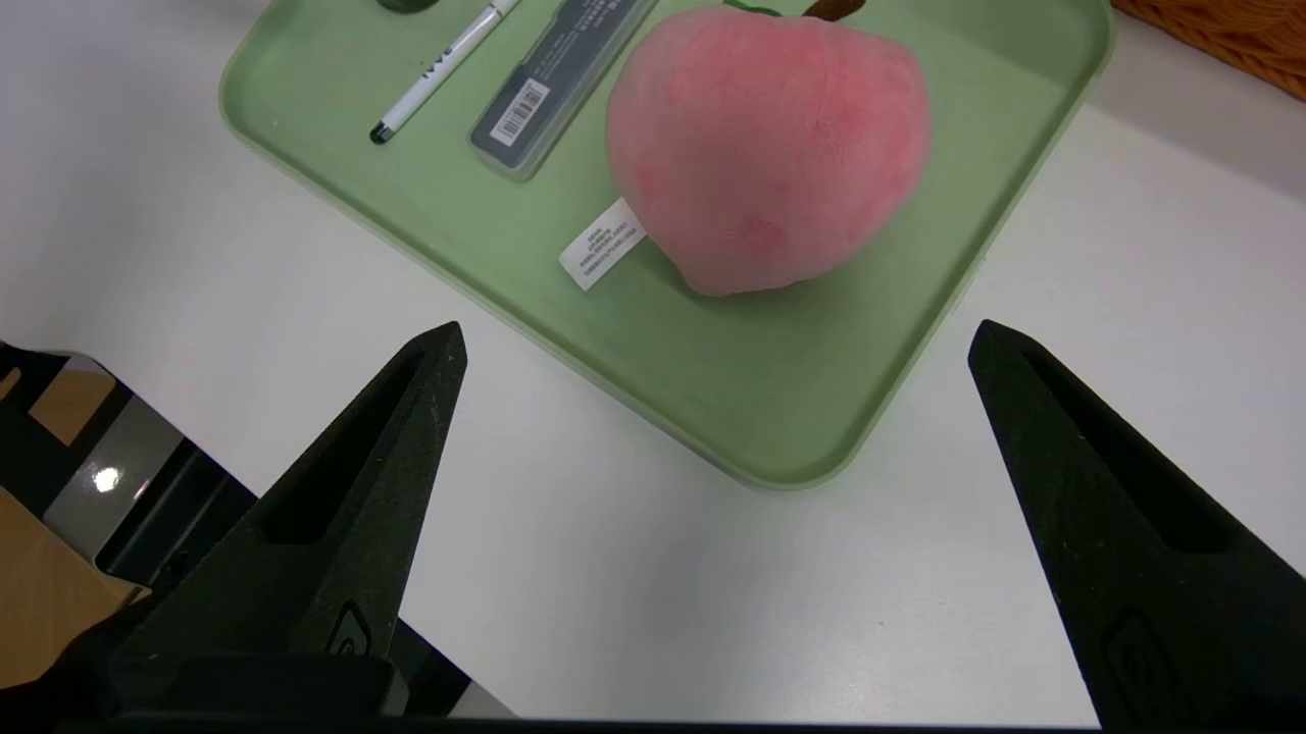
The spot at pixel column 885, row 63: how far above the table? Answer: 7.7 centimeters
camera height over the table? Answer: 29.7 centimeters
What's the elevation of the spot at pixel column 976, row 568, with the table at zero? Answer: 0.0 centimeters
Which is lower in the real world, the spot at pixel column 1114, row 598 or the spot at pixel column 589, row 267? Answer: The spot at pixel column 589, row 267
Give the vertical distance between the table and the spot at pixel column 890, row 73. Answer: 7.7 centimeters
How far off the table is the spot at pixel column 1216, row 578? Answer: 21.8 centimeters
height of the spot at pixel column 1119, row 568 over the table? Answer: 20.9 centimeters
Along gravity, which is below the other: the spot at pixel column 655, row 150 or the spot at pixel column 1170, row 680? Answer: The spot at pixel column 655, row 150
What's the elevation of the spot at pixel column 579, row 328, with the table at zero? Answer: 0.0 centimeters
